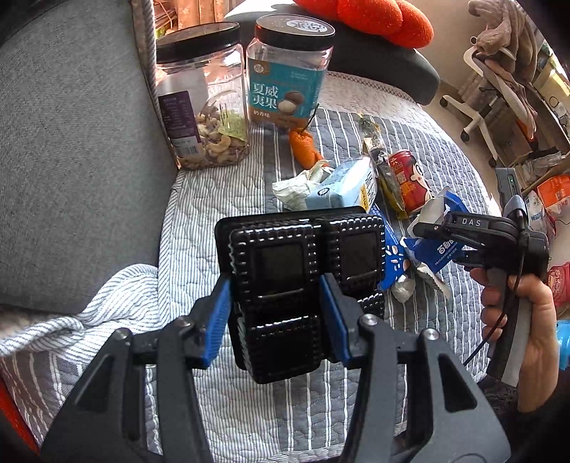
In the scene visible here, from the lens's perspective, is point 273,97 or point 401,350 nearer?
point 401,350

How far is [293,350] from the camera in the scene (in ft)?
0.363

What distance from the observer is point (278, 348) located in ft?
0.355

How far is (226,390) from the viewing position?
171mm

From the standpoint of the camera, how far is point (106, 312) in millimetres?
104

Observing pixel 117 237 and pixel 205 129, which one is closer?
pixel 117 237

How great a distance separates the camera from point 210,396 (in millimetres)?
166

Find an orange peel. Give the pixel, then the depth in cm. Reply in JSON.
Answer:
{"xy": [303, 148], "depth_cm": 26.2}

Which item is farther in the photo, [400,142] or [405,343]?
[400,142]

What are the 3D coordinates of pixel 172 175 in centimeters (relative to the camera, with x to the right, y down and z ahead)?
(-12.2, -5.9, 23.7)

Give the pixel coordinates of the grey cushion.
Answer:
(71, 160)

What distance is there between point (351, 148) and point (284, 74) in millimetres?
150

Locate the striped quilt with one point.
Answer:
[214,221]

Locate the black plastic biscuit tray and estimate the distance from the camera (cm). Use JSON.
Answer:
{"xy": [303, 281], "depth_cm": 11.5}

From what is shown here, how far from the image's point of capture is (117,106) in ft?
0.338

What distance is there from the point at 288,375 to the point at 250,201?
18.7cm

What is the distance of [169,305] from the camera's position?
18.5 cm

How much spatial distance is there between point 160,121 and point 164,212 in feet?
0.319

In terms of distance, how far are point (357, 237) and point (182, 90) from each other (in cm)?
19.4

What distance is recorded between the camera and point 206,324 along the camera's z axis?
75 millimetres

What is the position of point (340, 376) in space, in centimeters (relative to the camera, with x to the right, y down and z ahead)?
(7.1, 16.5, 18.7)
